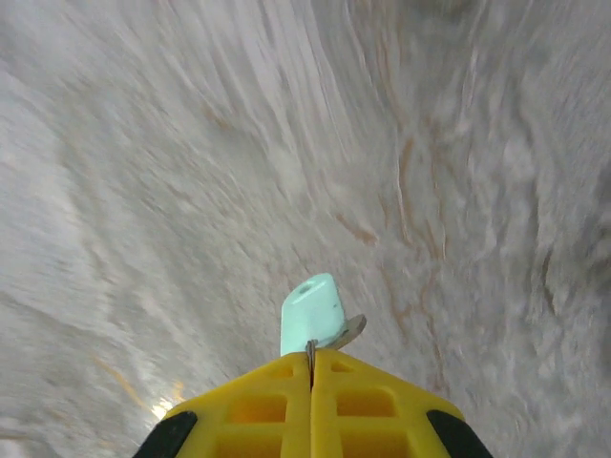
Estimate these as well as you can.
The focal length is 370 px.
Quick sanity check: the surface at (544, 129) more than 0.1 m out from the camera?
yes

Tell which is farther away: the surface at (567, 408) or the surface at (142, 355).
the surface at (567, 408)

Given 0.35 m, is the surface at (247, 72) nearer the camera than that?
yes

